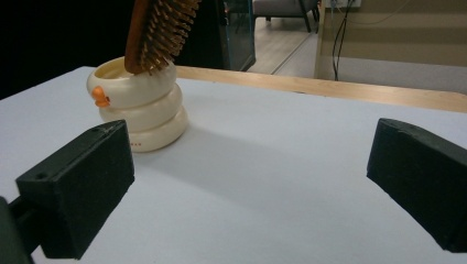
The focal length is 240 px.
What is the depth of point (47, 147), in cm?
33.5
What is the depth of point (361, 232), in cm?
19.1
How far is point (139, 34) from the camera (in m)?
0.222
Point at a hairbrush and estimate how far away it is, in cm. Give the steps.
Location: (162, 18)
Opposite edges: (129, 29), (184, 40)
Span in pixels = sqrt((184 - 129)^2 + (40 - 29)^2) = 56 px
Real span ≈ 5.5 cm
Distance from the camera = focal length * real span / span in pixels = 240 * 5.5 / 56 = 23.6 cm
